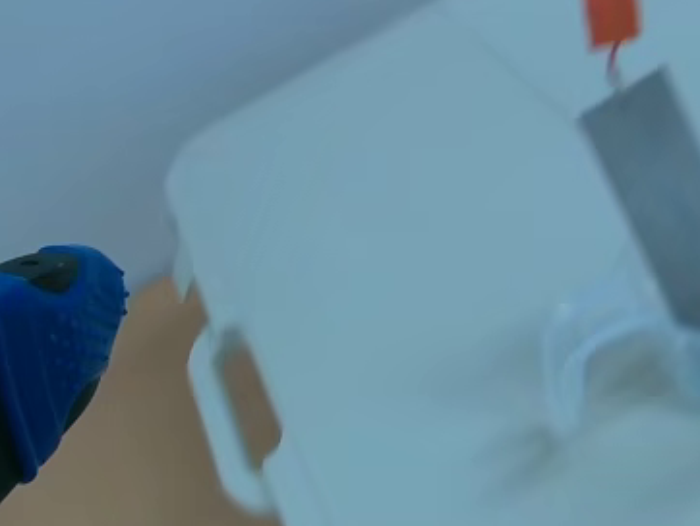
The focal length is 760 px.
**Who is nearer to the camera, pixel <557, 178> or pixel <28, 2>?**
pixel <557, 178>

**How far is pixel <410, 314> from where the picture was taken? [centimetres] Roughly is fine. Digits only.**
46

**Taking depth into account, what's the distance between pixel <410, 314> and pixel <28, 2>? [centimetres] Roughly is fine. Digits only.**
46

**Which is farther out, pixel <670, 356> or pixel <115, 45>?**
pixel <115, 45>

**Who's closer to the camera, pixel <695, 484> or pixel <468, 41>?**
pixel <695, 484>

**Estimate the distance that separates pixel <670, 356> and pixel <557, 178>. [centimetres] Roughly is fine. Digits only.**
15

